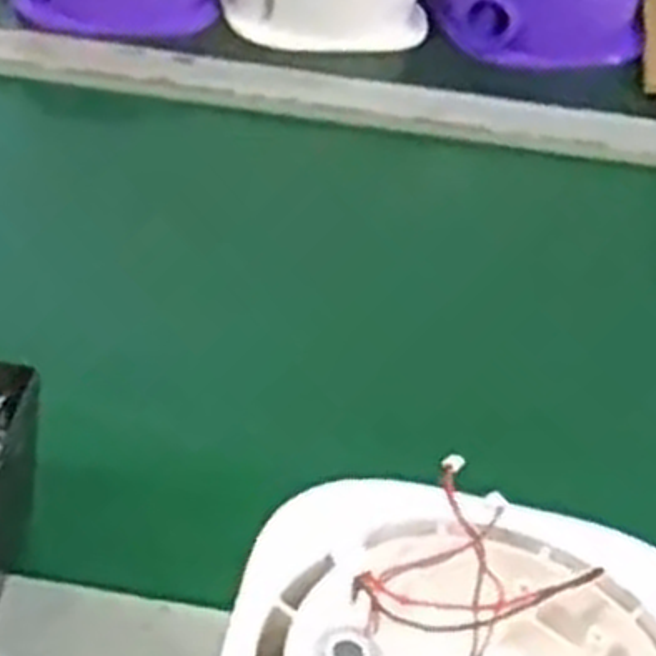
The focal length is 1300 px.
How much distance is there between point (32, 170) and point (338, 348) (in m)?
0.329

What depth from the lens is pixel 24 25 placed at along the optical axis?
2.784 ft

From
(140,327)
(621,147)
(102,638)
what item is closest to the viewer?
(102,638)

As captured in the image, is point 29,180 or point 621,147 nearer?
point 621,147

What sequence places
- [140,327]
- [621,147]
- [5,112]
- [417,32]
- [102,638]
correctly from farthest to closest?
[140,327]
[5,112]
[417,32]
[621,147]
[102,638]

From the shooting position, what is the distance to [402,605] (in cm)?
38.5

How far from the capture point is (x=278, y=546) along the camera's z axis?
0.381m

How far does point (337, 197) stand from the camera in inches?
44.56

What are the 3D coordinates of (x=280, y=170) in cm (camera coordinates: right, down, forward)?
(-4.1, -13.2, 109.9)

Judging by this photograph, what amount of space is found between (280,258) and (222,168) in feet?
0.331

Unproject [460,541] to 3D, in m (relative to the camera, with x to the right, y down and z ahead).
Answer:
(0.039, 0.064, 0.397)

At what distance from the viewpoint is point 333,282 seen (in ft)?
3.854

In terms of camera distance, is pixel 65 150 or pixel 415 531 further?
pixel 65 150

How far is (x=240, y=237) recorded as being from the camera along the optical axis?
44.04 inches

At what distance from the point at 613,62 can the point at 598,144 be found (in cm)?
10.4

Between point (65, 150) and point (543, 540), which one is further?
point (65, 150)

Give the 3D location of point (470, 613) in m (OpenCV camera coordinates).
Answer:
(0.041, 0.083, 0.383)

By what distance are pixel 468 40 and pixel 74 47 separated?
0.264 m

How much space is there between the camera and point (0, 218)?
3.365 ft

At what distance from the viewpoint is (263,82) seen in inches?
31.94

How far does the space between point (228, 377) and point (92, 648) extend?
2.330 feet

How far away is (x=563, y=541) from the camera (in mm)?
402

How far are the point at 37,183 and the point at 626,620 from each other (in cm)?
74.7
